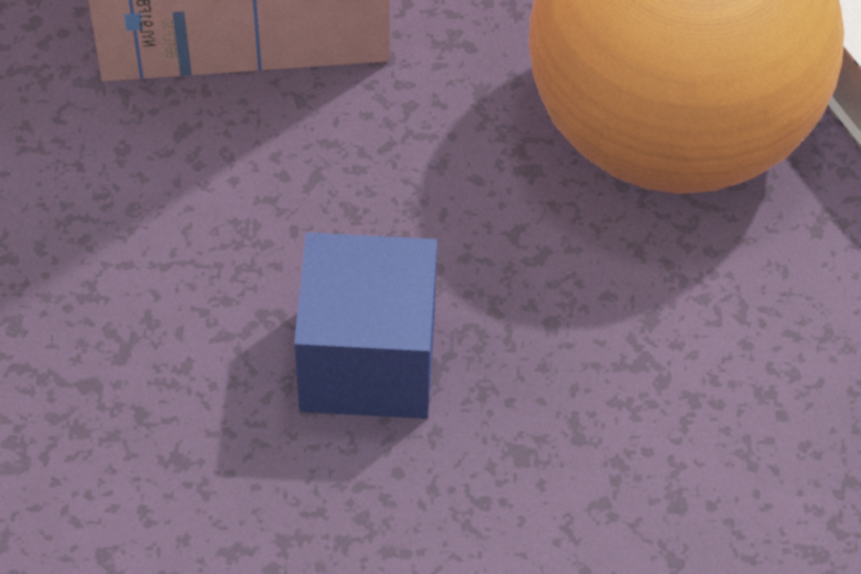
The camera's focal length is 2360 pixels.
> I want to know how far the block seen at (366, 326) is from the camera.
0.449 metres
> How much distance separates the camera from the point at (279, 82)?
0.513 metres
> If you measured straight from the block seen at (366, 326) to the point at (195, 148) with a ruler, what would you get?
0.076 metres
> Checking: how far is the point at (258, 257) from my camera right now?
0.488 metres
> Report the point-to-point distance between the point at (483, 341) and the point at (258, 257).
0.050 metres
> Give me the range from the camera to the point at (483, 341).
0.477 metres
